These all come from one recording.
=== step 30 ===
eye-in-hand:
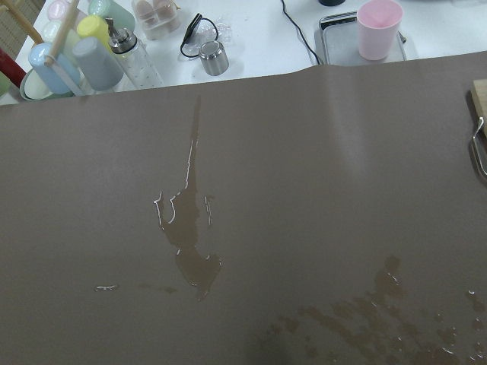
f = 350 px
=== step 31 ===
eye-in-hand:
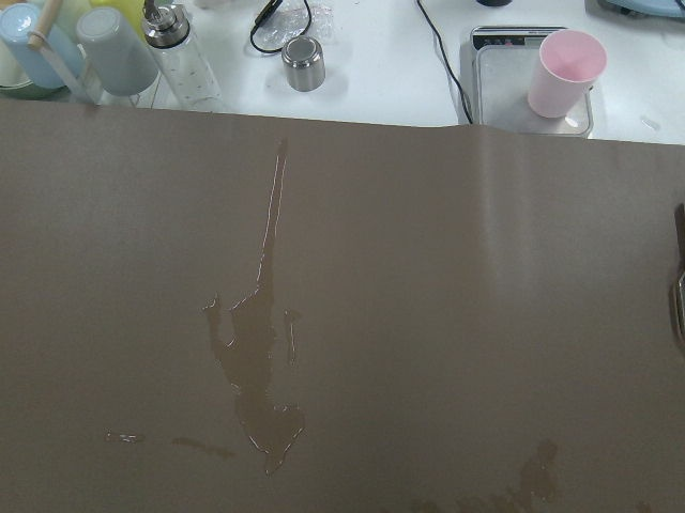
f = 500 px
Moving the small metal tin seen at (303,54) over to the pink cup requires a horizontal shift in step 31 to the right.
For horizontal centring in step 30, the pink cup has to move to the left.
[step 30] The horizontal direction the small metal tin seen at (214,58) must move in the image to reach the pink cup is right.
